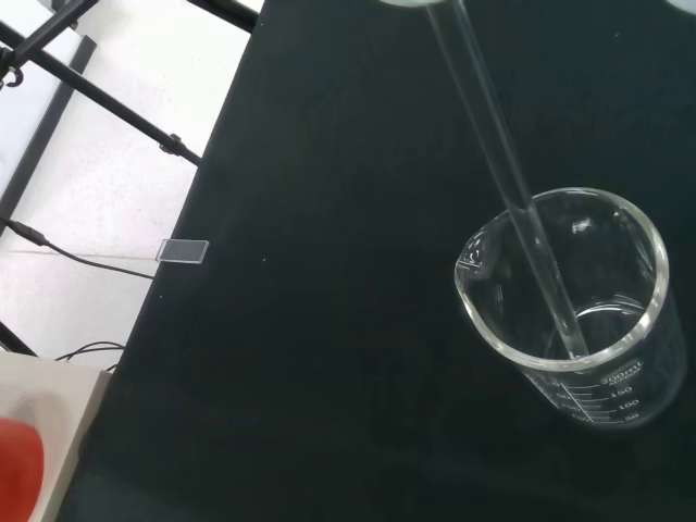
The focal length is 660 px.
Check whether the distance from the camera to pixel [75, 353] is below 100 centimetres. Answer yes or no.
no
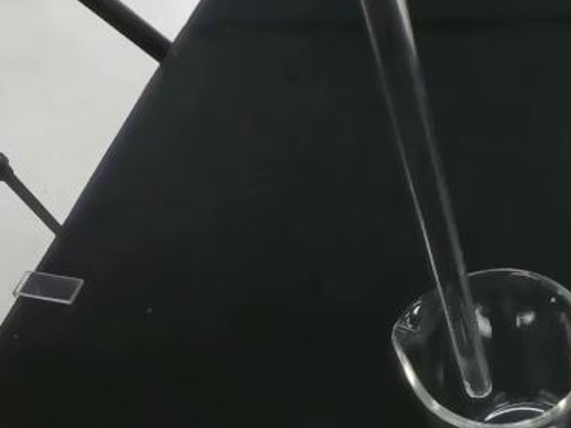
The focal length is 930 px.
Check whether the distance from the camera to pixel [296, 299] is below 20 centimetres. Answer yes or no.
no
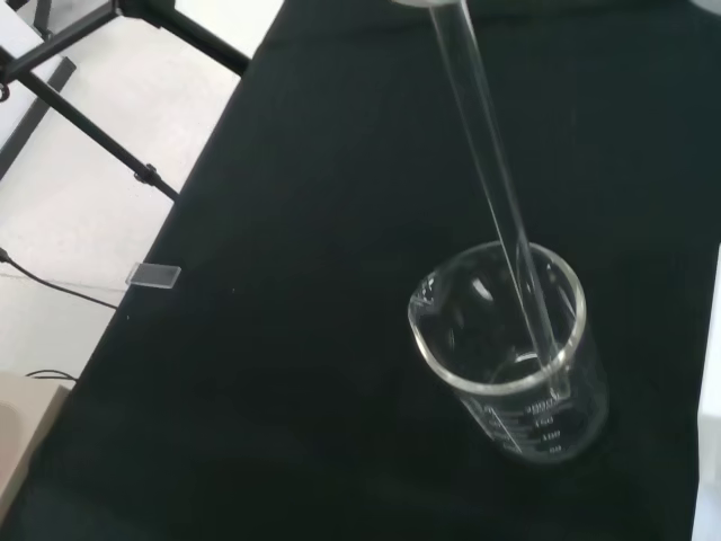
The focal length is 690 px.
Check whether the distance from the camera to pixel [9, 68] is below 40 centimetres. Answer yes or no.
no
